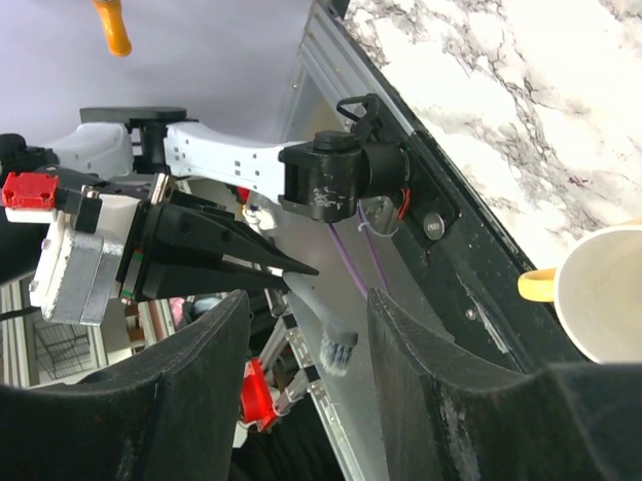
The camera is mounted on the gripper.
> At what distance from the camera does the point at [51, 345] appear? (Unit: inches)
74.5 in
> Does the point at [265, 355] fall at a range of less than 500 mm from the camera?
nope
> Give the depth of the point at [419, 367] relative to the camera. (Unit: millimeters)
73 mm
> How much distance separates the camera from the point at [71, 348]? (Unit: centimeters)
192.0 cm
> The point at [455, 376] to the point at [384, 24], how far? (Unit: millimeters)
485 mm
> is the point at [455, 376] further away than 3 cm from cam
yep
